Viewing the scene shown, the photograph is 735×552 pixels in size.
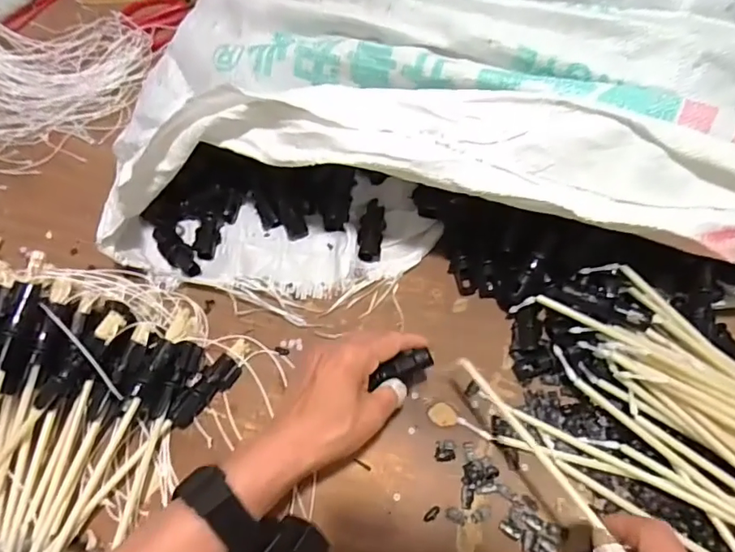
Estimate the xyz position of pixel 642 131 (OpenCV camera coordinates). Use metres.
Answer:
(0.184, -0.096, 0.349)

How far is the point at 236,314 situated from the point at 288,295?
0.163 feet

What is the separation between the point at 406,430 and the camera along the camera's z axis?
1.373ft

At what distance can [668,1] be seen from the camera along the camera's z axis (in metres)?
0.379

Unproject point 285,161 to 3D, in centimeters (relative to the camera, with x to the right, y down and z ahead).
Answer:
(-6.4, -8.9, 40.5)

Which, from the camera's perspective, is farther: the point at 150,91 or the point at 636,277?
the point at 150,91

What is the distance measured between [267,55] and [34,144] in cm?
30.3

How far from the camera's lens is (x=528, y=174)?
1.203ft

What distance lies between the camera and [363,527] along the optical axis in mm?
386

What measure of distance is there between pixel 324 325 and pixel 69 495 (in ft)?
0.758

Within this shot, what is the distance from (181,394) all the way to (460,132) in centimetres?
29.6

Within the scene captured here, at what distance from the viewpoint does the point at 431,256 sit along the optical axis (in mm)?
490

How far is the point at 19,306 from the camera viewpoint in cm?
39.0

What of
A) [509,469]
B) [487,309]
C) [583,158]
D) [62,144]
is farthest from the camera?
[62,144]

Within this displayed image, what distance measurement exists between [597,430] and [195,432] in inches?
12.48

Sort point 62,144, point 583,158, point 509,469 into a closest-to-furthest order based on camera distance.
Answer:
1. point 583,158
2. point 509,469
3. point 62,144

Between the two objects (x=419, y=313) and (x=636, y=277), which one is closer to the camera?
(x=636, y=277)

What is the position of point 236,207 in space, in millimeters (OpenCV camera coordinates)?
(-128, -67, 512)

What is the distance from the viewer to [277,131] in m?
0.410

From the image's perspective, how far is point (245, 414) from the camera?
0.429 metres

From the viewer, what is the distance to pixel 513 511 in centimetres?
38.4

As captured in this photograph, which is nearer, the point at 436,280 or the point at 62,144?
the point at 436,280

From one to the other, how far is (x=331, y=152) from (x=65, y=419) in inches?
11.46
